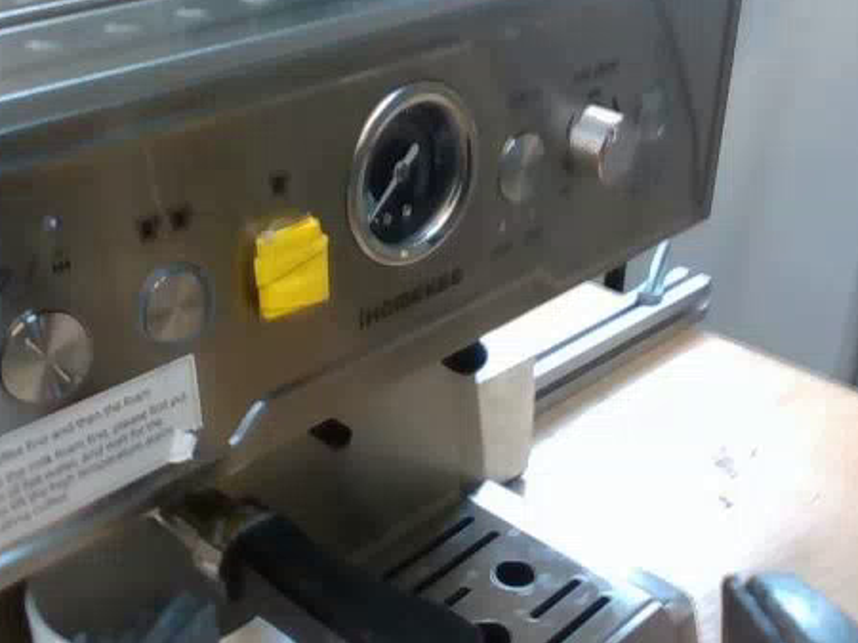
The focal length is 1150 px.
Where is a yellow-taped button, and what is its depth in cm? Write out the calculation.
Pixel: (290, 268)
Edge pixels: (285, 221), (299, 312)
Apparent size = √((299 - 285)² + (312 - 221)²) = 92 px
Physical size ≈ 2.1 cm
Depth = focal length · physical size / apparent size = 1150 · 2.1 / 92 = 26.2 cm
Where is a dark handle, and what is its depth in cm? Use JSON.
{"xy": [344, 603], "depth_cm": 27.8}
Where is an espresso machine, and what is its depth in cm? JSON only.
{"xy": [391, 172], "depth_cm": 28.6}
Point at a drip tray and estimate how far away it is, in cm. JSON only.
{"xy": [553, 594], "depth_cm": 49.6}
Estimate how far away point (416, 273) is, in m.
0.302
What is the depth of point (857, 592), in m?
0.587
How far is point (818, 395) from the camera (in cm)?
74.5
